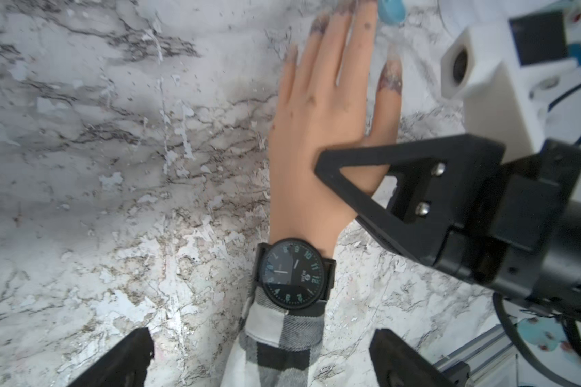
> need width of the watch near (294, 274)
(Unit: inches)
2.0 inches
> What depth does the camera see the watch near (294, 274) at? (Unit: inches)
5.6 inches
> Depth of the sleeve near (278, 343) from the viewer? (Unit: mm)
144 millimetres
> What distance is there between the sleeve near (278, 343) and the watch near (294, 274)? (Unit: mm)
42 millimetres
